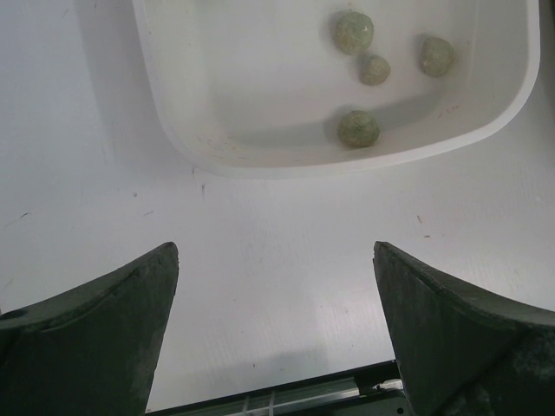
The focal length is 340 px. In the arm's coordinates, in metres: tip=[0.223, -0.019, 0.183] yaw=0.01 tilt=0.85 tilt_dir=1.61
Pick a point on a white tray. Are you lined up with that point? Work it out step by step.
White tray: pixel (253, 84)
Spot straight below the gripper: (284, 223)
Gap right in the image ~ -0.027 m
Gap up in the image ~ 0.130 m
Image right, in the arm's axes = (cos(yaw), sin(yaw)) = (cos(0.01), sin(0.01)) = (1.000, 0.010)
Image up, in the arm's axes = (-sin(yaw), cos(yaw)) = (-0.010, 1.000)
Move = gap right * image right + gap up * image up = -0.027 * (1.000, 0.010) + 0.130 * (-0.010, 1.000) = (-0.028, 0.130) m
Goal = tip + move = (0.223, -0.019) + (-0.028, 0.130) = (0.195, 0.111) m
Length of the move = sqrt((-0.028)**2 + 0.130**2) = 0.133 m
Lined up (within 0.02 m)? 0.133 >= 0.02, so no
